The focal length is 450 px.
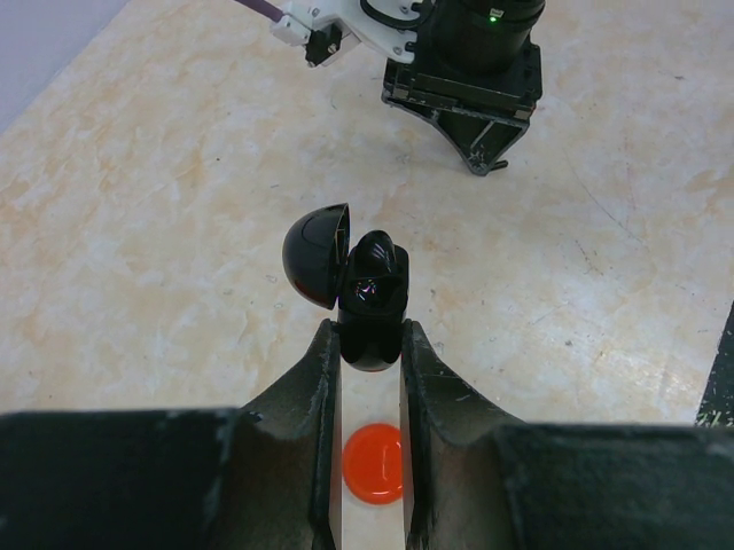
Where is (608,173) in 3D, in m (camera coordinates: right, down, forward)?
(0.189, -0.082, 0.356)

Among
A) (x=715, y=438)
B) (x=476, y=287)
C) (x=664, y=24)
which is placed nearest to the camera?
(x=715, y=438)

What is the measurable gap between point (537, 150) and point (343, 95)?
0.624 feet

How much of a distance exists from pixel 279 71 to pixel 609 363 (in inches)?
16.02

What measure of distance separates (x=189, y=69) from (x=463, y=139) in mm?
332

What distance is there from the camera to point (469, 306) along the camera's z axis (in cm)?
33.2

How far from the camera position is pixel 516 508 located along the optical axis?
0.115 ft

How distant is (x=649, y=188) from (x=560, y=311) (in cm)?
12.7

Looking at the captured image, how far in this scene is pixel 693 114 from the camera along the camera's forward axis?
1.198 feet

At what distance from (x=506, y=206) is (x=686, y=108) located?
0.175 metres

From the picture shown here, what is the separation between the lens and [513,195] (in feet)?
1.187

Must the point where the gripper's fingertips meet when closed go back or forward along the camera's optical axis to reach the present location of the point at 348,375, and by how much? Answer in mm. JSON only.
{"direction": "forward", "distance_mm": 177}

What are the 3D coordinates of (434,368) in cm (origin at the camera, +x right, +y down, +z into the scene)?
(1.4, 2.1, 10.2)

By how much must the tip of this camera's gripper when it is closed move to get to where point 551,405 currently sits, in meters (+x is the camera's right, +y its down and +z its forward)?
(0.117, 0.067, 0.147)

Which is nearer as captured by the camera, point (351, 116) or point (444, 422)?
point (444, 422)

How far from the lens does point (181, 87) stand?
1.563 ft

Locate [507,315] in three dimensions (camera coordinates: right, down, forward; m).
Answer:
(0.097, 0.029, 0.324)

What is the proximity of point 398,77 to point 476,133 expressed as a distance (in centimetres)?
8.5

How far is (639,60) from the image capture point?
39.5 cm

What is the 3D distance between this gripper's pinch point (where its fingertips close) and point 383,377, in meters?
0.180

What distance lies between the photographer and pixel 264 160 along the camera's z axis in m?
0.418

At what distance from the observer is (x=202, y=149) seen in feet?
1.431

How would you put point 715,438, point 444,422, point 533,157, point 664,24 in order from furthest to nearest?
point 664,24
point 533,157
point 444,422
point 715,438

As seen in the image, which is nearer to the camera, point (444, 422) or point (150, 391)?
point (444, 422)

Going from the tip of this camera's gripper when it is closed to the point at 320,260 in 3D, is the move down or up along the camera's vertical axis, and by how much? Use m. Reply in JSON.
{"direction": "up", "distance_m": 0.023}

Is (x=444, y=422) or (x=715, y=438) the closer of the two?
(x=715, y=438)

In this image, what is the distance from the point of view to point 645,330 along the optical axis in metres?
0.305
